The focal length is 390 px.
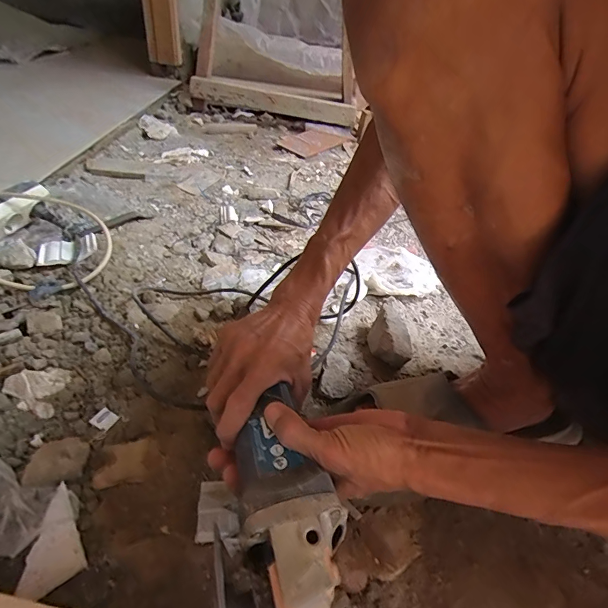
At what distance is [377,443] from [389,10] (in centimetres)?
27.1

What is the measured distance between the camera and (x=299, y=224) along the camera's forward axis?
832mm

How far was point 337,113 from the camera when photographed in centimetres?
140.0

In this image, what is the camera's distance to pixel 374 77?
17.2 centimetres

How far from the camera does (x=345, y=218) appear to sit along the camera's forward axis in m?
0.433

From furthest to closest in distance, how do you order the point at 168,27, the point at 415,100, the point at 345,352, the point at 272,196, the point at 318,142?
the point at 168,27
the point at 318,142
the point at 272,196
the point at 345,352
the point at 415,100

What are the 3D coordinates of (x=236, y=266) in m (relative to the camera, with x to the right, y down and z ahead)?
(-0.121, -0.066, 0.688)

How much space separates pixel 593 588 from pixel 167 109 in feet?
5.405

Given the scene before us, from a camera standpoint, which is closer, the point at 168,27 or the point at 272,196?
the point at 272,196

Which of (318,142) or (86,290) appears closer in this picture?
(86,290)

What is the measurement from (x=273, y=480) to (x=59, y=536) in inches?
8.06

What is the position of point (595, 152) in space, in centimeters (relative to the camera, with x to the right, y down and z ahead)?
(14.8, -7.7, 19.6)

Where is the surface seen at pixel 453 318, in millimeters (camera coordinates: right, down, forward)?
(248, 24, 643)

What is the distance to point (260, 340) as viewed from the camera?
369mm

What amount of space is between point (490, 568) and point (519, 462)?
0.153 m

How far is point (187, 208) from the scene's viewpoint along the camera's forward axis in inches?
33.51

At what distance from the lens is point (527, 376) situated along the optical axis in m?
0.368

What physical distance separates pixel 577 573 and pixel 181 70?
2036 mm

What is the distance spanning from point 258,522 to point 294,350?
0.160 metres

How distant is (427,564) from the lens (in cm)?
35.4

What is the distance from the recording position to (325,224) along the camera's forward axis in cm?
44.5

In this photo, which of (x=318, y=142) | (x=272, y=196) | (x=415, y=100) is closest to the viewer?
(x=415, y=100)

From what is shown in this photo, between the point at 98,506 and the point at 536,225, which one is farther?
the point at 98,506
